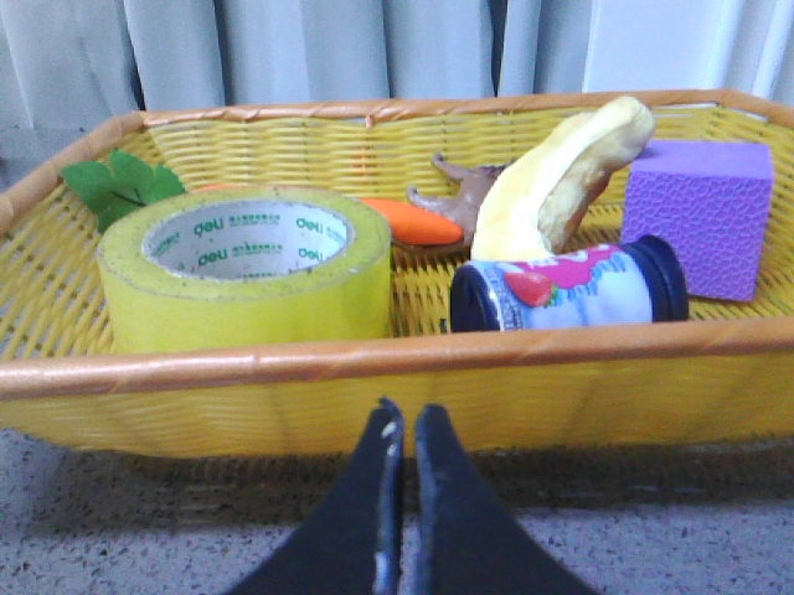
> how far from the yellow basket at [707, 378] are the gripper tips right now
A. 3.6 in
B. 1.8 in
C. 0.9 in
A
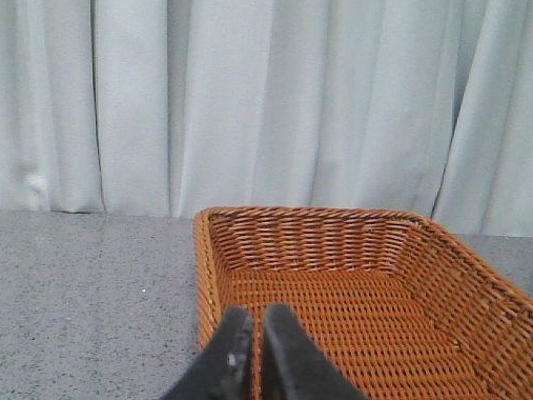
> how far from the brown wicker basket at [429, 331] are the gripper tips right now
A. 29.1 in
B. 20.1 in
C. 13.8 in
C
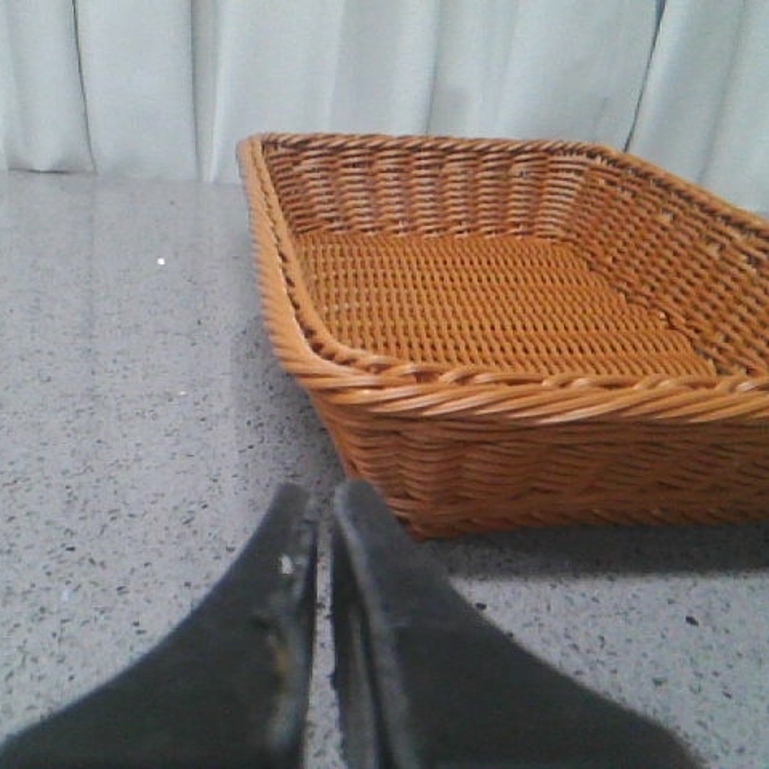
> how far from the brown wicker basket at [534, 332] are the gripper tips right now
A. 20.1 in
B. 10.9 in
B
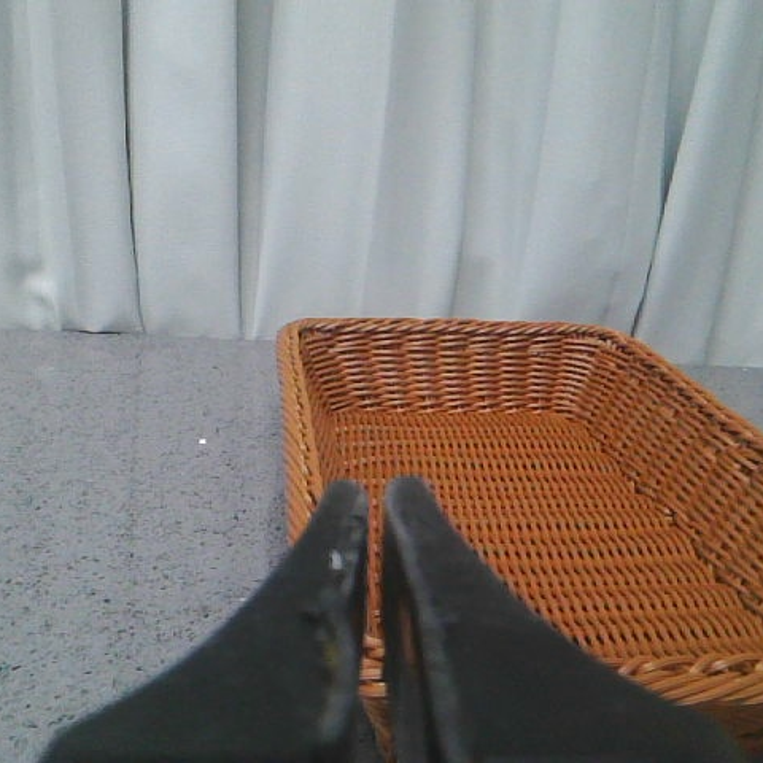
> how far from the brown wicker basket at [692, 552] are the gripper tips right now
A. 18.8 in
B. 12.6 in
B
